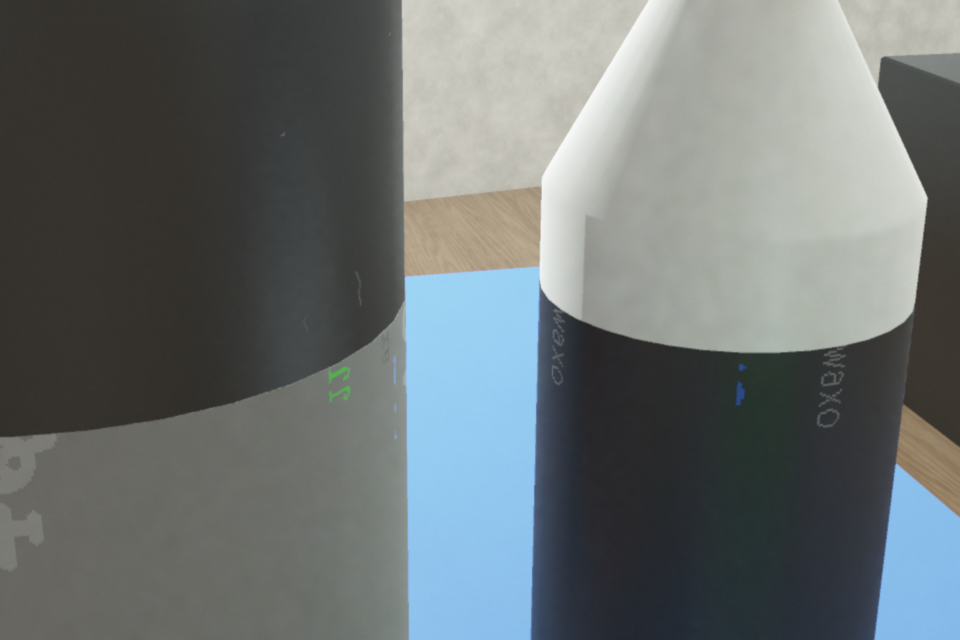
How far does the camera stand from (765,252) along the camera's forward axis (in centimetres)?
23.6

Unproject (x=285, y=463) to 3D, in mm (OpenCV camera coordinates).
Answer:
(-19, 14, 143)

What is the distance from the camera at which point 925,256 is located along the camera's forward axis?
2.245 meters

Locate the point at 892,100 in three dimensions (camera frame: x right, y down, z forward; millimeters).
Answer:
(646, -344, 2301)

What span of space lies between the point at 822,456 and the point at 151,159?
15.8 centimetres

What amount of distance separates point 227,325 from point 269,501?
0.77 inches

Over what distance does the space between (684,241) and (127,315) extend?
12.7 cm

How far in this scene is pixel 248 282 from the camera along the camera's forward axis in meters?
0.134

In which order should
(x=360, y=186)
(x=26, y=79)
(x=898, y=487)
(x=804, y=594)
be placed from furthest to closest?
(x=898, y=487)
(x=804, y=594)
(x=360, y=186)
(x=26, y=79)

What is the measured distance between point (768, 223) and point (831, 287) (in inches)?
0.62

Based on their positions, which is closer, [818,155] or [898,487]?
[818,155]

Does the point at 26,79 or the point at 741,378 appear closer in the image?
the point at 26,79

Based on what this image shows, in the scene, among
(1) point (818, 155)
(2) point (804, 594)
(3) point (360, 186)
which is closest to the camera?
(3) point (360, 186)

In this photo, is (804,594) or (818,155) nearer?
(818,155)

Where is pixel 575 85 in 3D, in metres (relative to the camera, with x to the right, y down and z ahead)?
(0.227, -0.558, 3.498)

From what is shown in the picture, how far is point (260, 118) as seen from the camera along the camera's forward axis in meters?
0.130

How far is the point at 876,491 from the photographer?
0.867 ft

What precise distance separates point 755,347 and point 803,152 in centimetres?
3.3

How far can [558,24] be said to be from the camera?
342.7 centimetres

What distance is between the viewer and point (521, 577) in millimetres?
398

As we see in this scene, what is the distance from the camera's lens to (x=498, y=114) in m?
3.441

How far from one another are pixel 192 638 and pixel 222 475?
0.017 m

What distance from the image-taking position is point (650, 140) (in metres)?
0.243
